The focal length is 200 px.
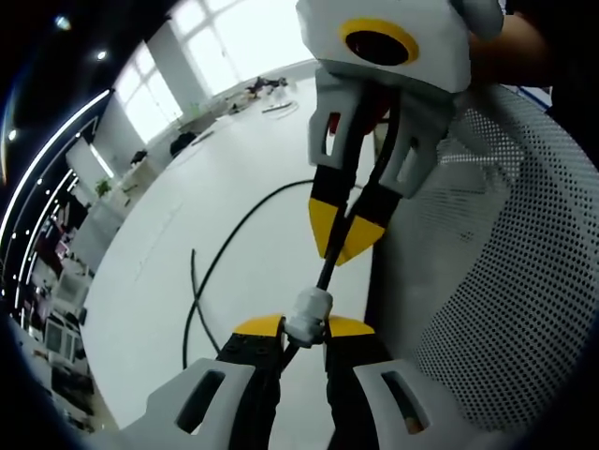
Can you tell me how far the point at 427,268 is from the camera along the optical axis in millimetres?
214

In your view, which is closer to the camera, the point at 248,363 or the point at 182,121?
the point at 248,363

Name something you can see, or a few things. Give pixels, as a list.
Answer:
- cable gland (308,308)

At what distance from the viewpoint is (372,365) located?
0.189 feet

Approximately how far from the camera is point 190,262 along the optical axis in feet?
1.189

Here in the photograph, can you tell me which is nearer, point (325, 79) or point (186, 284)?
point (325, 79)

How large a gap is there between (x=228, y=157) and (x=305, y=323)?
2.240 ft

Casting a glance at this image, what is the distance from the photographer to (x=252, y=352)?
0.226 feet

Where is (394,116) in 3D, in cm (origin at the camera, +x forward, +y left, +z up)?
(8.6, -4.9, 5.9)

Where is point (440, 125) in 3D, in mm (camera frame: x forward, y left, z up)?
(73, -70, 51)

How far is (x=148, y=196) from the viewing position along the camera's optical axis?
0.788m

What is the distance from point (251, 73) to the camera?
1772 mm

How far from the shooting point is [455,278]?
0.187m

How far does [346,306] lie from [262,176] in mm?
365

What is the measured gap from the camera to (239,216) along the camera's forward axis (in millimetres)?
399

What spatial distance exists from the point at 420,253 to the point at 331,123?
21.0cm

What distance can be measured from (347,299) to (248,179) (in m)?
0.386

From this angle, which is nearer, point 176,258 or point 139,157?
point 176,258
